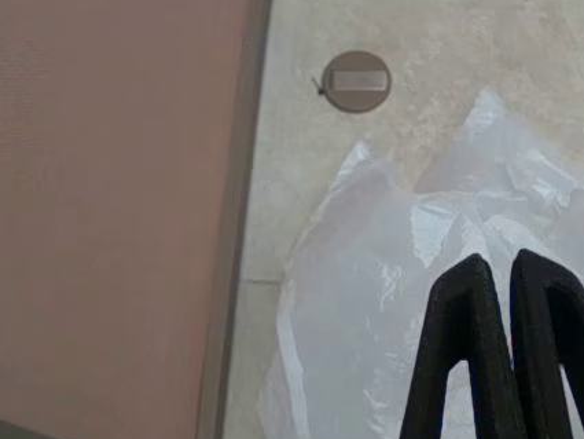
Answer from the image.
Comparing the point at x=553, y=202 and the point at x=294, y=335, the more distant object is the point at x=553, y=202.
The depth at the point at x=197, y=289 is 619 millimeters.
A string stretched from the point at x=326, y=21 to the point at x=98, y=330 would measure 484 millimeters.
